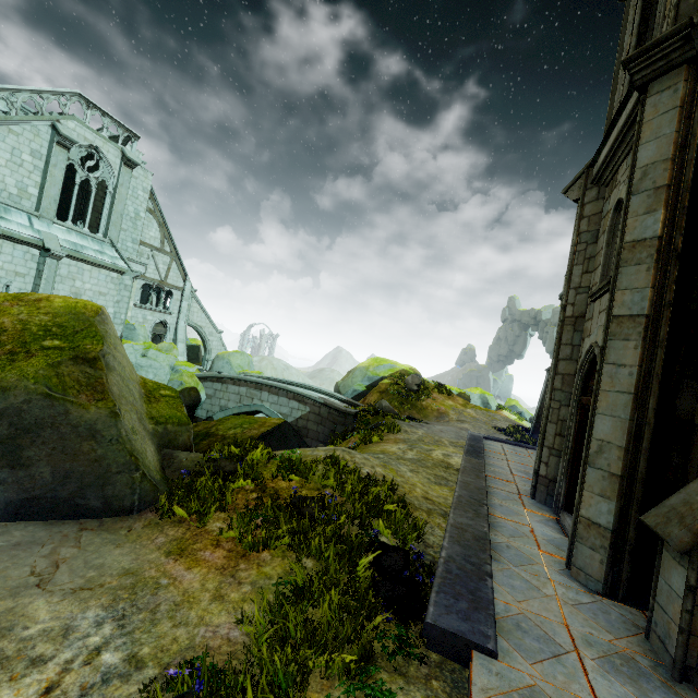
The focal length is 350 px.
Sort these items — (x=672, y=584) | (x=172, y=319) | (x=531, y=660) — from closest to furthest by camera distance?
(x=531, y=660), (x=672, y=584), (x=172, y=319)

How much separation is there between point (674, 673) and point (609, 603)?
123 centimetres

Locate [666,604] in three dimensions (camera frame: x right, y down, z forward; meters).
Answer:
(3.62, 2.92, 3.98)

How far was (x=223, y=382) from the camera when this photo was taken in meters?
22.3

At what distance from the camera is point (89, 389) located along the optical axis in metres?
6.28

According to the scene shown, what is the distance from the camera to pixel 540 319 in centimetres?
6781

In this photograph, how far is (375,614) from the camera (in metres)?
4.09

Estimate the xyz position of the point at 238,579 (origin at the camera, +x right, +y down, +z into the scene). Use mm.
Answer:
(-1394, 2905, 4395)

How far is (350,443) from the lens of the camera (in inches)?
604

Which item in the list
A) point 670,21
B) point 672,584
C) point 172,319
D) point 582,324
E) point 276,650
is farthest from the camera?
point 172,319

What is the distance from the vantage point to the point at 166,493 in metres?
6.27

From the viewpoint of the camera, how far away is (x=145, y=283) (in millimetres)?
25844

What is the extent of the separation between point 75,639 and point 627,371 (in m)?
7.54

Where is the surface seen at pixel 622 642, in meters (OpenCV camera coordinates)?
(3.18, 3.42, 4.07)

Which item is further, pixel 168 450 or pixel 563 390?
pixel 563 390

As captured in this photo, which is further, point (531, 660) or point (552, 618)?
point (552, 618)

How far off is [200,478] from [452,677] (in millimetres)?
5213

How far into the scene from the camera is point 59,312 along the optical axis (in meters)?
7.54

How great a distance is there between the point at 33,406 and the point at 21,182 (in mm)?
16838

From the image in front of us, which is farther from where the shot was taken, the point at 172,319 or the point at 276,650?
the point at 172,319

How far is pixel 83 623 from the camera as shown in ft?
11.6

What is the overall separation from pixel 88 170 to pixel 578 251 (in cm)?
2547

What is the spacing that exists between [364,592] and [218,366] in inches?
1020
